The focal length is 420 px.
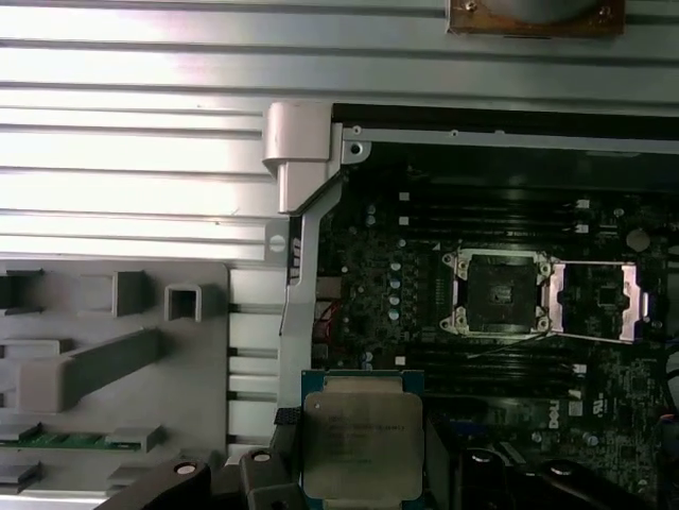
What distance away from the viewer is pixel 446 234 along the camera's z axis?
14.14 inches

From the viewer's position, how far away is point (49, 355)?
1.210ft

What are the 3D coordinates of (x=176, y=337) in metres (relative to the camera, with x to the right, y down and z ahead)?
(-0.145, 0.070, 0.378)

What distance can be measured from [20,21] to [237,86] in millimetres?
216

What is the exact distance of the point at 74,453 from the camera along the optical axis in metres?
0.377

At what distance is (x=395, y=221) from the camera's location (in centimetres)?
35.8

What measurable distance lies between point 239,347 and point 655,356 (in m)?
0.363

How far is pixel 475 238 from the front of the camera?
0.358 meters

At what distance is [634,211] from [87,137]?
49.6cm

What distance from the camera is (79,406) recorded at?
0.378 m

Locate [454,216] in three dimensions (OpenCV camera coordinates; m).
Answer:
(0.100, -0.037, 0.359)

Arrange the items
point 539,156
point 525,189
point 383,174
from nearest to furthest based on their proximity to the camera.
point 539,156, point 383,174, point 525,189

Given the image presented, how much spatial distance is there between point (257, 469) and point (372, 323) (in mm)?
262

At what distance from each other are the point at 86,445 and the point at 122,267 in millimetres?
154

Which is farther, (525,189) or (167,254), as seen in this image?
(167,254)

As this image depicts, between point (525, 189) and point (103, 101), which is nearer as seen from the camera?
point (525, 189)

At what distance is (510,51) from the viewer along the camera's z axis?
38.5cm

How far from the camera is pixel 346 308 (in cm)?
35.9

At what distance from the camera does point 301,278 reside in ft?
0.749

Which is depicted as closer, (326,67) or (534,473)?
(534,473)

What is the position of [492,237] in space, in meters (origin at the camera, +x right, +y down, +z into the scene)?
(0.132, -0.019, 0.358)

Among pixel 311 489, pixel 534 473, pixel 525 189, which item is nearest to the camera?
pixel 534 473

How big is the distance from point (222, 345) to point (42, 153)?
248 mm
